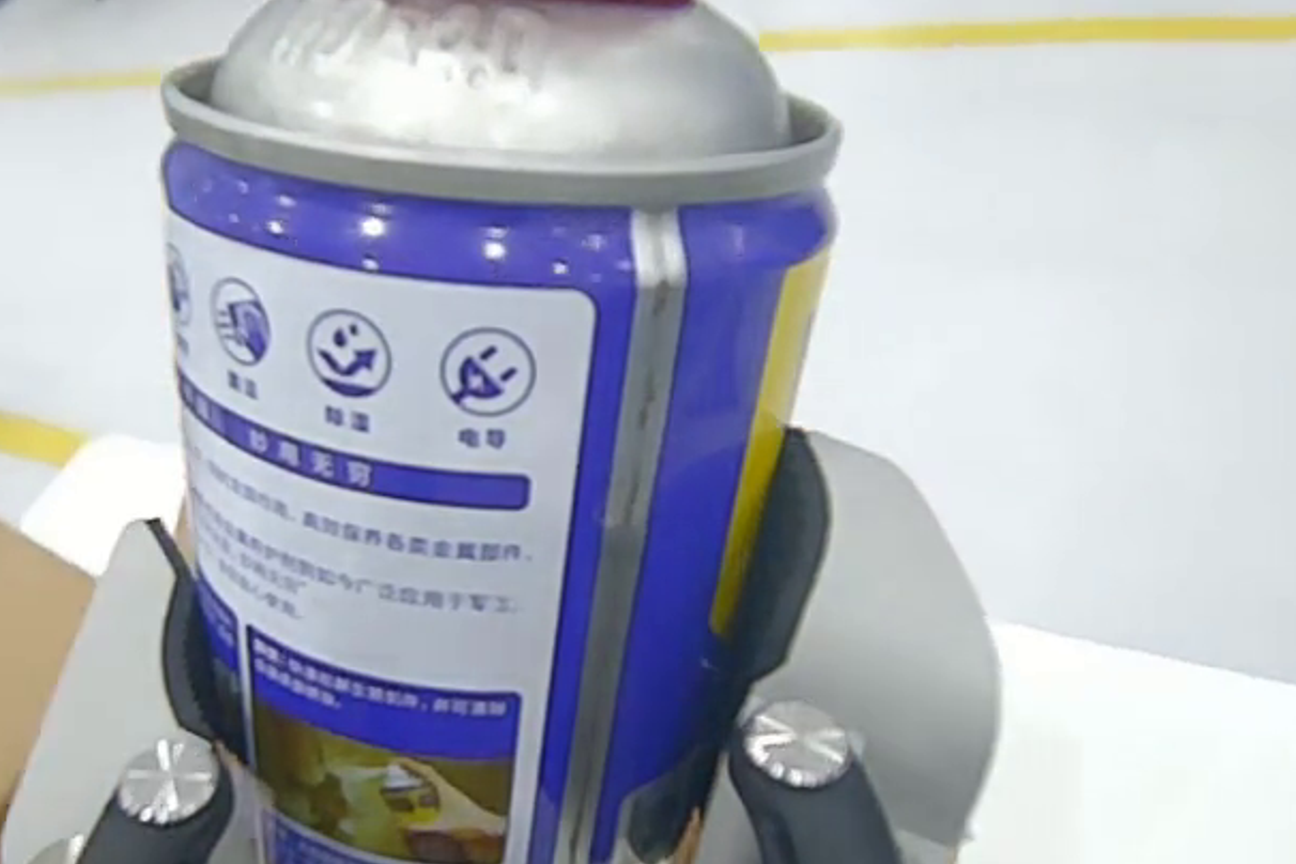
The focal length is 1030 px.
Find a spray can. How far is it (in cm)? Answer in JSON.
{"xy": [495, 208], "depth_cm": 7.6}
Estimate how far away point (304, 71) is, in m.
0.080
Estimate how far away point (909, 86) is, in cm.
202.6
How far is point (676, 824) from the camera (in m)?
0.112
